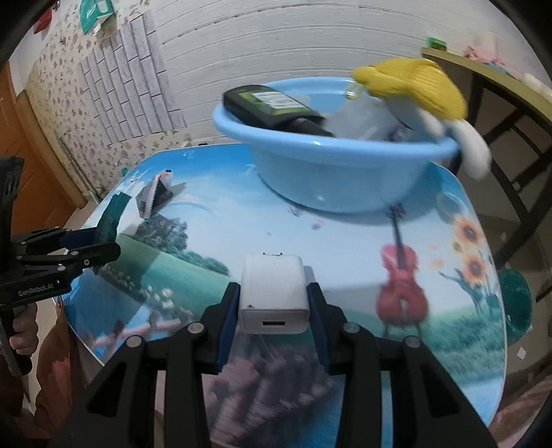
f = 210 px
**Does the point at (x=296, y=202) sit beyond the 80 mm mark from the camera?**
Yes

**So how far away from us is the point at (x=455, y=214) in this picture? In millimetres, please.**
177 mm

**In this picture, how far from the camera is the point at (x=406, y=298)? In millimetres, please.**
134 mm

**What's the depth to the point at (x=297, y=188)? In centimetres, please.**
17.8 cm

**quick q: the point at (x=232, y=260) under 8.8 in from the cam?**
Yes

